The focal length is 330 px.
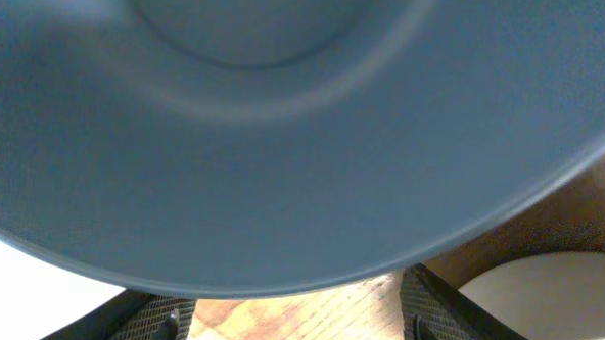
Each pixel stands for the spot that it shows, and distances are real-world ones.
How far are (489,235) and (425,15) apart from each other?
3.24 inches

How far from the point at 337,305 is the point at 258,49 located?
11.3cm

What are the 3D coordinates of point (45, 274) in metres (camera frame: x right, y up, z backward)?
(-0.131, -0.053, -0.165)

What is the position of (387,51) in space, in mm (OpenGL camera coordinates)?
(26, 37, -103)

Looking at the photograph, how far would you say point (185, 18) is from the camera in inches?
4.32

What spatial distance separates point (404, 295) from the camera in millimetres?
95

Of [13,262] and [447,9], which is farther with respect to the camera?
[13,262]

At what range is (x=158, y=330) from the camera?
7.5cm

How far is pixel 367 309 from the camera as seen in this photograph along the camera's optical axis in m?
0.148

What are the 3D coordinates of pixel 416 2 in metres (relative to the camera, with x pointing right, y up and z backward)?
(0.034, 0.049, -0.097)

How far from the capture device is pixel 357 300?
0.147m

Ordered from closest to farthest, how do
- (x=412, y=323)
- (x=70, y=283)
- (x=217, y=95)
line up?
(x=412, y=323), (x=217, y=95), (x=70, y=283)

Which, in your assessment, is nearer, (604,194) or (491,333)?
(491,333)

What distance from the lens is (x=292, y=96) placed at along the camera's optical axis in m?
0.109

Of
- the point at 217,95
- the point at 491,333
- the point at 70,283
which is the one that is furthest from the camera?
the point at 70,283

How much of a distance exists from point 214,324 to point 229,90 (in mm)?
120

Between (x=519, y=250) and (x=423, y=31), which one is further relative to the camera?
(x=519, y=250)

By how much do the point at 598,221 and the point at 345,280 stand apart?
0.352 feet

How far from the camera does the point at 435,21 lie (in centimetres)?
9.3

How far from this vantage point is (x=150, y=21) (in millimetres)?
112

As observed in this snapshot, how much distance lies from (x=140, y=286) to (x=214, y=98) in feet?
0.217

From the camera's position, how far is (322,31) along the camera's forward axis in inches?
4.13

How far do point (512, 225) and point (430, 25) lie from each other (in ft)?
0.258
